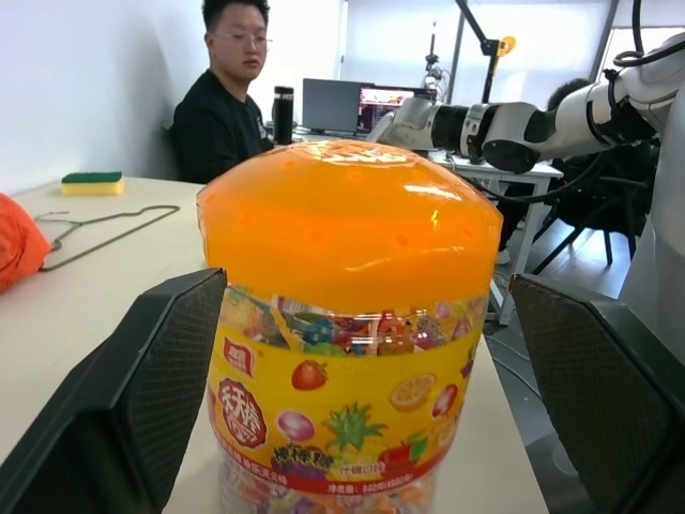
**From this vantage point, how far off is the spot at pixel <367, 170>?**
The spot at pixel <367, 170> sits about 6.1 in away.

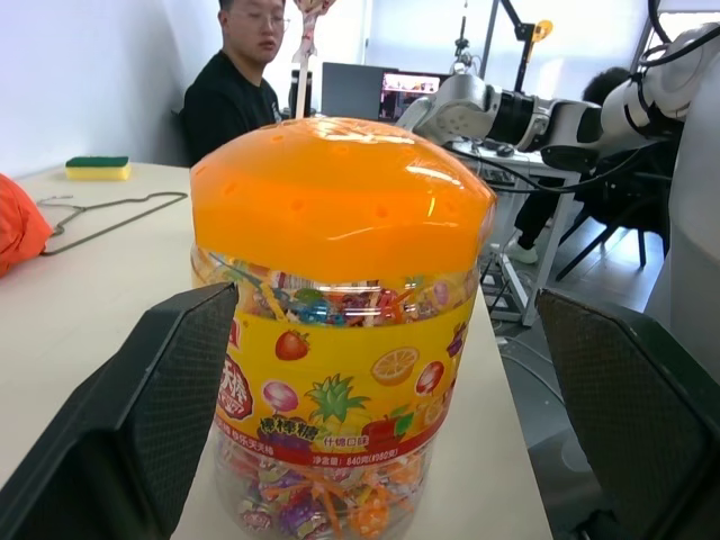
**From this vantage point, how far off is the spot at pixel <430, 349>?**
The spot at pixel <430, 349> sits about 6.7 in away.

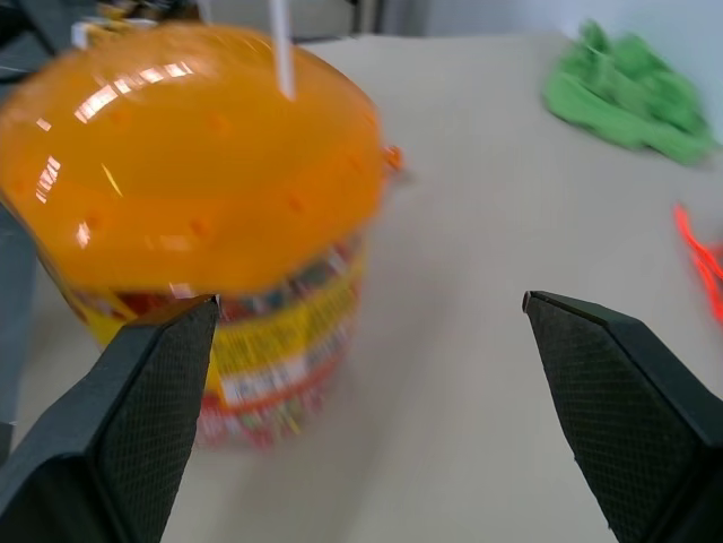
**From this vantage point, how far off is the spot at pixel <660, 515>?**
The spot at pixel <660, 515> sits about 2.4 in away.

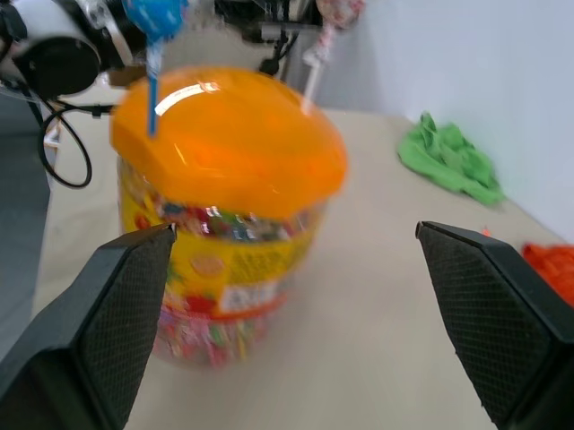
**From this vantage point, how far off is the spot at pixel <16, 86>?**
The spot at pixel <16, 86> sits about 10.6 in away.

